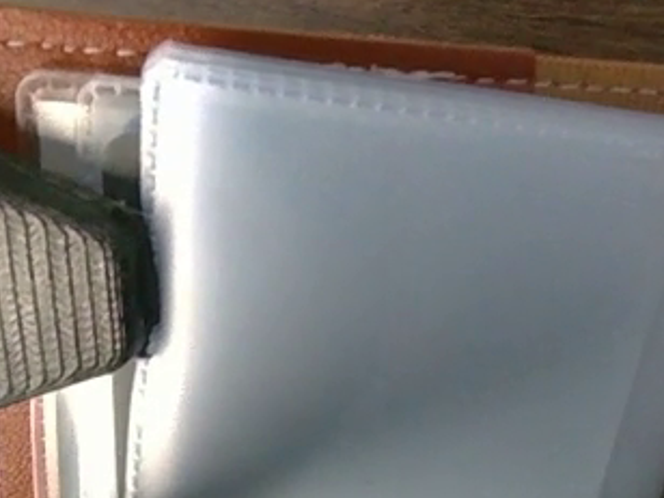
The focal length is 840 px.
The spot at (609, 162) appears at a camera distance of 7.6 centimetres.
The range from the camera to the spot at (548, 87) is 8.4 centimetres.
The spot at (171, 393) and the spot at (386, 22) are 6.9 centimetres apart.
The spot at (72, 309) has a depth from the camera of 8.0 centimetres.
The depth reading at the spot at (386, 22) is 12.8 centimetres.
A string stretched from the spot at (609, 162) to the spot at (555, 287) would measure 1.3 centimetres.
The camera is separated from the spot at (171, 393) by 8.5 centimetres.
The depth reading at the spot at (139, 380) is 8.6 centimetres.
